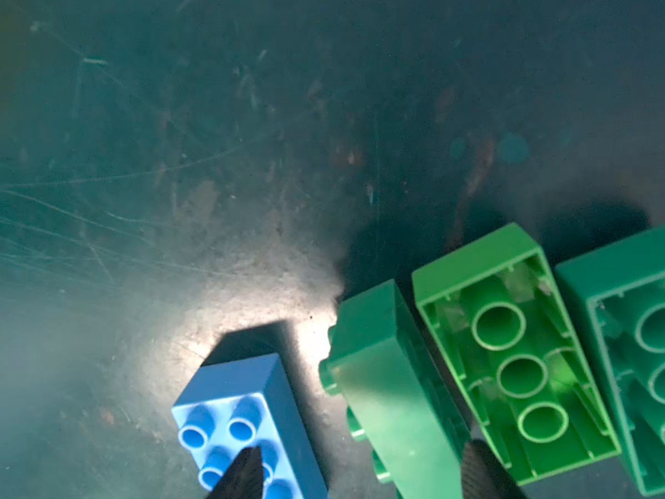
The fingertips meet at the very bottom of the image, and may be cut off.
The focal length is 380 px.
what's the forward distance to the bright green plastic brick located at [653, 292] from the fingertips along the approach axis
1.4 cm.
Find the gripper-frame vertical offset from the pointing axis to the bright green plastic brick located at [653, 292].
4.0 cm up.
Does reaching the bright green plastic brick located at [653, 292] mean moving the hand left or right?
Right.
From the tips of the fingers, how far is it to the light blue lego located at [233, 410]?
4.0 cm.
